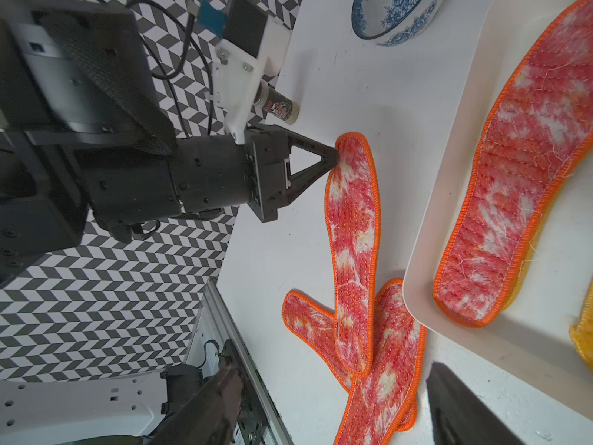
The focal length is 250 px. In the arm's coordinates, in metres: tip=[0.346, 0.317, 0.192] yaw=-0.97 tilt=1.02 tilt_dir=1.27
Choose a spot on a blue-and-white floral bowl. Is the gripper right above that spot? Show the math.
Blue-and-white floral bowl: at (379, 22)
Where the gripper would land: (450, 339)
Gap right in the image ≈ -0.039 m
Gap up in the image ≈ 0.347 m
Image right, in the arm's axes = (cos(yaw), sin(yaw)) = (cos(-0.97), sin(-0.97)) = (0.565, -0.825)
Image up, in the arm's axes = (-sin(yaw), cos(yaw)) = (0.825, 0.565)
Move = gap right × image right + gap up × image up = -0.039 × (0.565, -0.825) + 0.347 × (0.825, 0.565) = (0.264, 0.228) m
Target = tip + move = (0.346, 0.317) + (0.264, 0.228) = (0.610, 0.545) m
Distance to move = √(0.264² + 0.228²) = 0.349 m
Lined up (within 0.02 m)? 0.349 ≥ 0.02, so no
